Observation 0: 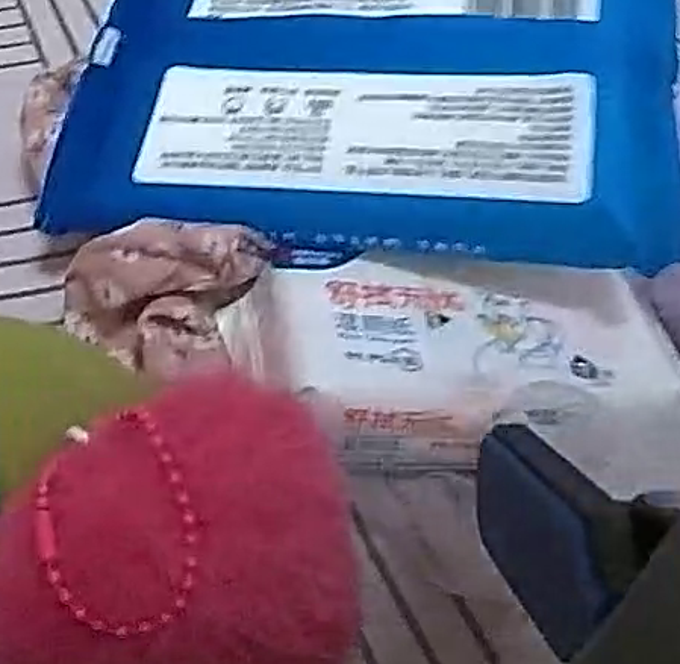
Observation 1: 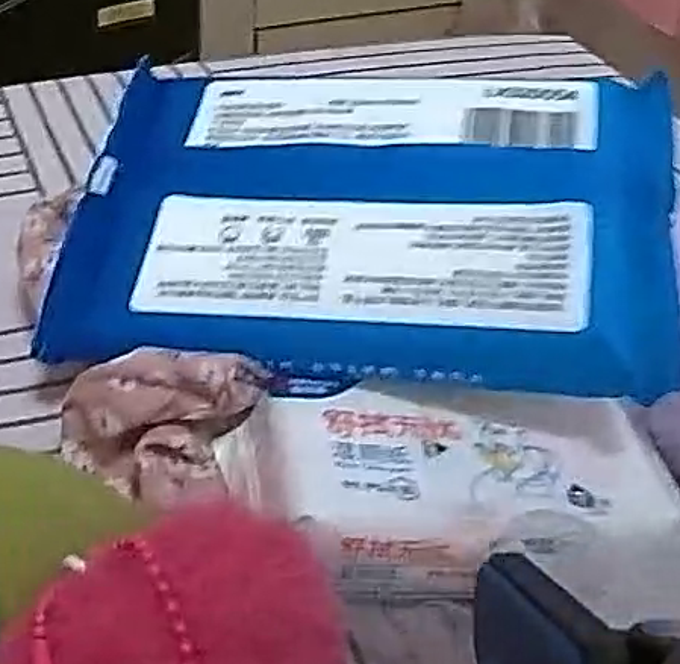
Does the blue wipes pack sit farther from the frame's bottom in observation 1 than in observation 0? No
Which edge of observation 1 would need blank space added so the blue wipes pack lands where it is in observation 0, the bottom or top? Bottom
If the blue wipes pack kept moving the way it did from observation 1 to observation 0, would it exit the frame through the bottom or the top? The top
